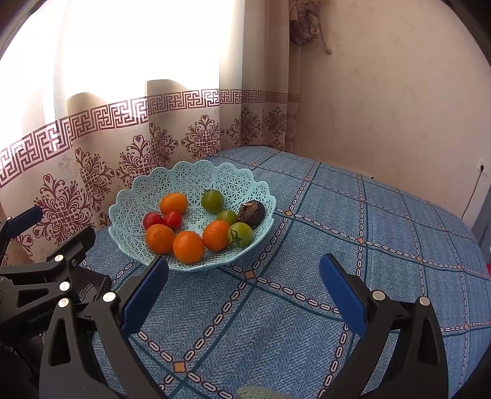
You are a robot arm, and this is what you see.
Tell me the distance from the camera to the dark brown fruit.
9.0 inches

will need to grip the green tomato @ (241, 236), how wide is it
1.1 inches

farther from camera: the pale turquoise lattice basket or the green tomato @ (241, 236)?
the pale turquoise lattice basket

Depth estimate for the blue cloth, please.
6.2 inches

